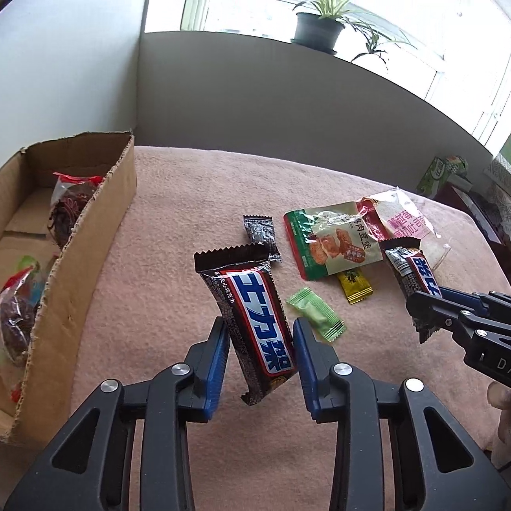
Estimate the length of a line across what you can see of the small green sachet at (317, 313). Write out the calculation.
Actual span ~ 4.7 cm
Edges: (295, 292), (339, 334)
Span in pixels = sqrt((339 - 295)**2 + (334 - 292)**2) = 61 px
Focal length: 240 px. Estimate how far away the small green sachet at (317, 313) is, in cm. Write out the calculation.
Distance = focal length * actual span / span in pixels = 240 * 4.7 / 61 = 18.5 cm
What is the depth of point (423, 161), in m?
0.766
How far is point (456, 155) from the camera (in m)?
0.716
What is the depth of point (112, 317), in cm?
14.0
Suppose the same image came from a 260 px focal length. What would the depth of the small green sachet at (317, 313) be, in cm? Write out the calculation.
Distance = focal length * actual span / span in pixels = 260 * 4.7 / 61 = 20.0 cm
